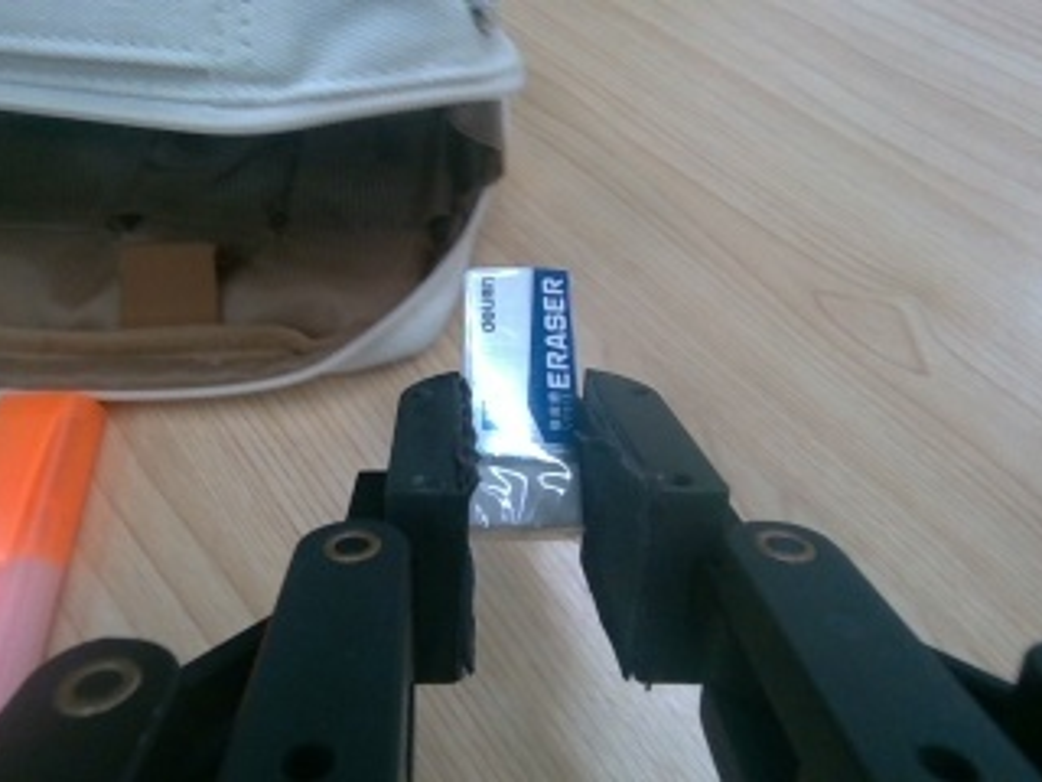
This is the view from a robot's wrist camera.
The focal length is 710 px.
Give a pixel on the eraser, and its distance along the optical axis in m. It may not be in the frame, in which case answer None.
(522, 399), 0.092 m
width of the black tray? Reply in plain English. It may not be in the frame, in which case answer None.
None
